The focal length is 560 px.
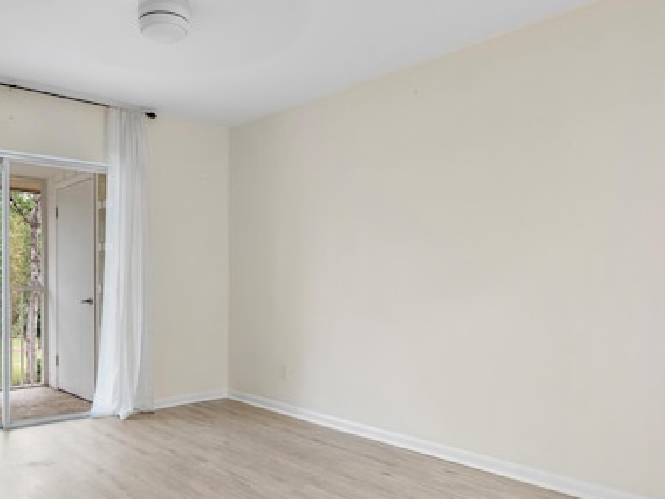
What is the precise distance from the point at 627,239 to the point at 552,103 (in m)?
0.87

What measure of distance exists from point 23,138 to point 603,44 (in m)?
3.89

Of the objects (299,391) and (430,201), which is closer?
(430,201)

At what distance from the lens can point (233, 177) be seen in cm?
547

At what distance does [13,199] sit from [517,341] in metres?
4.57

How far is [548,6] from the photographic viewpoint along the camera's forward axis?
10.8 ft

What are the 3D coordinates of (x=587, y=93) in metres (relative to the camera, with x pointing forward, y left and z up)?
(3.30, -1.34, 0.82)

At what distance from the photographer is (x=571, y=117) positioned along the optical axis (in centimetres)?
335

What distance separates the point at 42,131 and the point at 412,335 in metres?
3.25

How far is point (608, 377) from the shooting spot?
3.13m

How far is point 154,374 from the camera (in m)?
4.81

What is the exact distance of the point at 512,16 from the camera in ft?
11.2

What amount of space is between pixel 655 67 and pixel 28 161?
4.15m

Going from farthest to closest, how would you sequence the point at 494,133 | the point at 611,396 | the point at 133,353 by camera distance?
the point at 133,353, the point at 494,133, the point at 611,396

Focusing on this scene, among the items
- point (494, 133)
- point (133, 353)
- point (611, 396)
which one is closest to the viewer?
point (611, 396)

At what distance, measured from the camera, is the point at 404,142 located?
4118mm

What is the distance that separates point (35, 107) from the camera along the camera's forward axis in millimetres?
4221

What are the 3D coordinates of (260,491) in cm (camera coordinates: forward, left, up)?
(302, 40, -135)

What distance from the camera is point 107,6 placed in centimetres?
295

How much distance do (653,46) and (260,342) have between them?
3.50m

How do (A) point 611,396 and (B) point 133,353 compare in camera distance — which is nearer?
(A) point 611,396

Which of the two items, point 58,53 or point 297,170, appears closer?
point 58,53

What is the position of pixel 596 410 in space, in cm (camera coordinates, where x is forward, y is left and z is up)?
(315, -138, -87)
